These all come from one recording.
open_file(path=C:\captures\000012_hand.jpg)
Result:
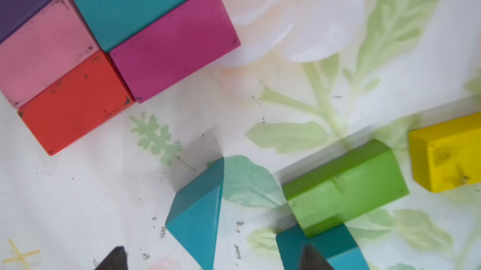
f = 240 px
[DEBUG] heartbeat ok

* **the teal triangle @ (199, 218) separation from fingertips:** 0.03m
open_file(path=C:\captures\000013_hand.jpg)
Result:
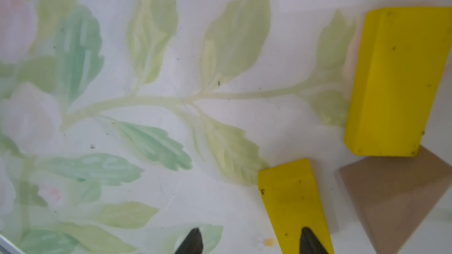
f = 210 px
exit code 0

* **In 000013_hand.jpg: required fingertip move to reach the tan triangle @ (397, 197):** Right 0.07m; up 0.02m; forward 0.01m
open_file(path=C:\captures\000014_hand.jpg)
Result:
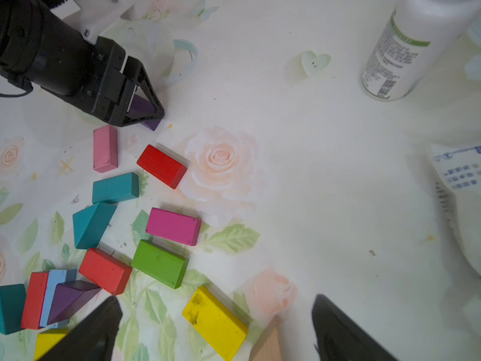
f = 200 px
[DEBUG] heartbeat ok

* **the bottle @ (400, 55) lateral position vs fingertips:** Right 0.15m
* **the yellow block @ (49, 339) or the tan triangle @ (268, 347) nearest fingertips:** The tan triangle
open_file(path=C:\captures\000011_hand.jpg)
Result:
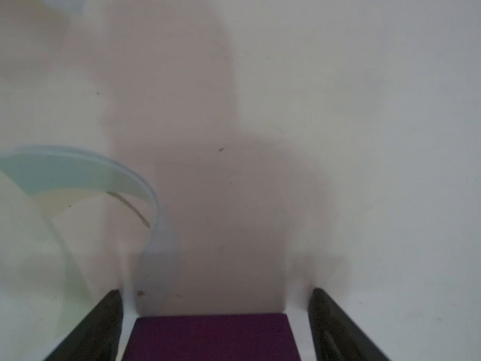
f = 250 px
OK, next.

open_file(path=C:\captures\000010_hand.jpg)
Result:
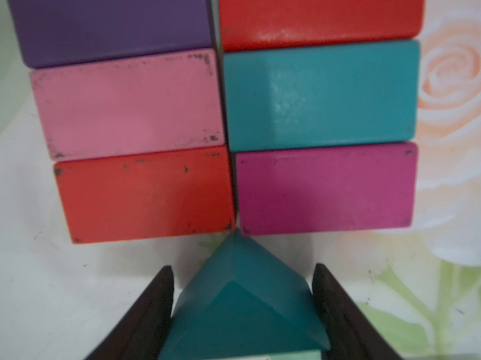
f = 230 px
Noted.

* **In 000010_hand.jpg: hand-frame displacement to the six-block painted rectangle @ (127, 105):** Left 0.04m; up 0.07m; forward 0.01m
